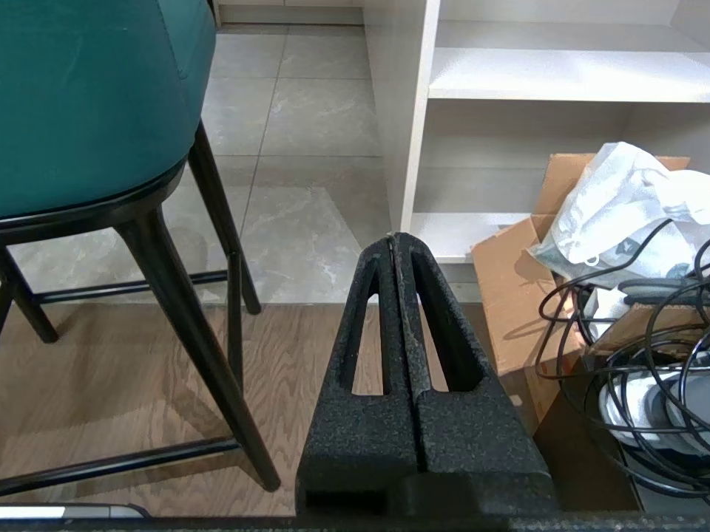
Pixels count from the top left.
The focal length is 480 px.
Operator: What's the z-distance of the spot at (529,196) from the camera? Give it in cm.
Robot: 109.5 centimeters.
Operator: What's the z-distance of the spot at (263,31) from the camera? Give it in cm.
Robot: 217.7 centimeters.
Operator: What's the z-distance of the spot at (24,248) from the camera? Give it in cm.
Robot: 109.9 centimeters.
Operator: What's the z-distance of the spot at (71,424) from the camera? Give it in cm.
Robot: 79.4 centimeters.
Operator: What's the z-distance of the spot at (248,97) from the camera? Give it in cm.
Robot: 169.6 centimeters.
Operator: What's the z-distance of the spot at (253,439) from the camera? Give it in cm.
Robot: 63.3 centimeters.
